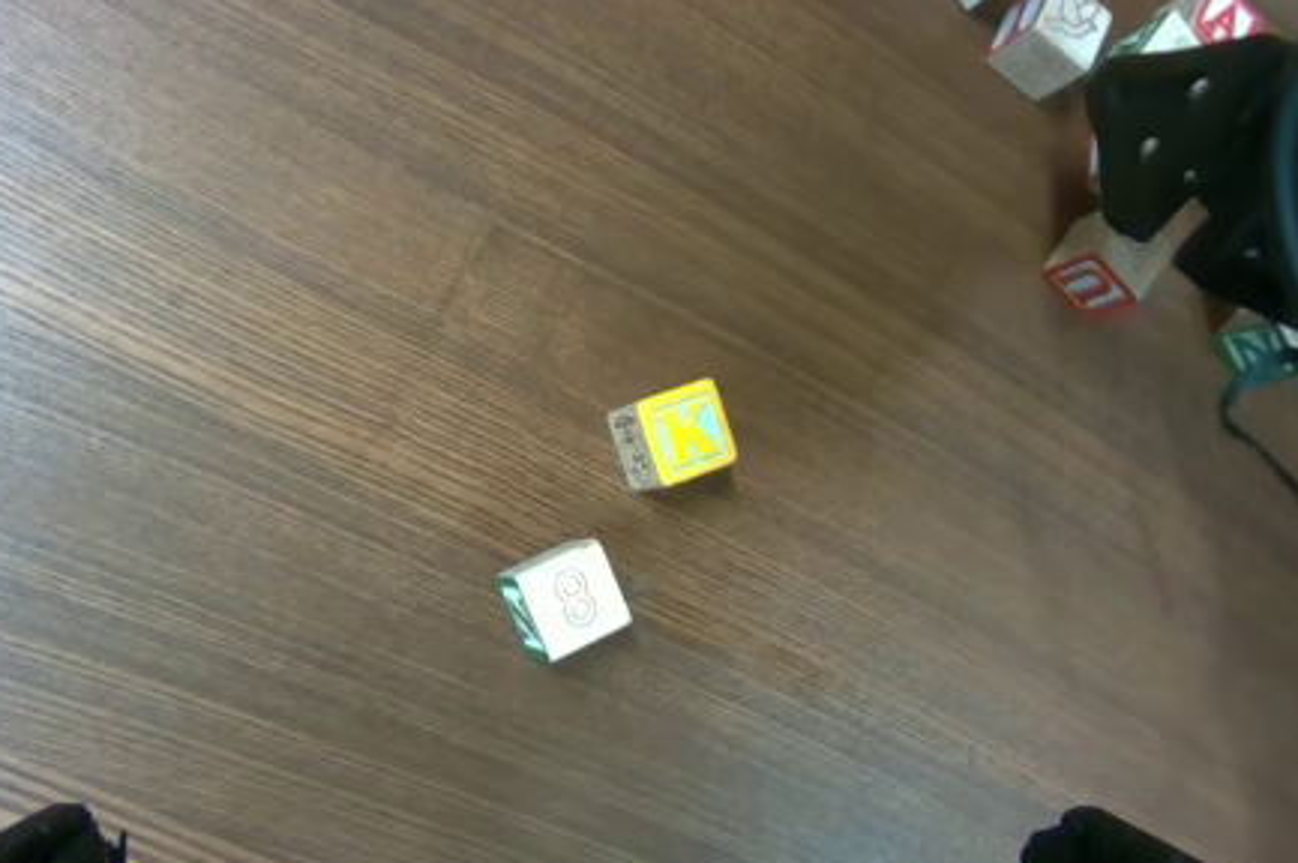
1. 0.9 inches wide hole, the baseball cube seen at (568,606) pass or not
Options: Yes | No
No
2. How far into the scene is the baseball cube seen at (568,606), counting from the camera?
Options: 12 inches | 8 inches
12 inches
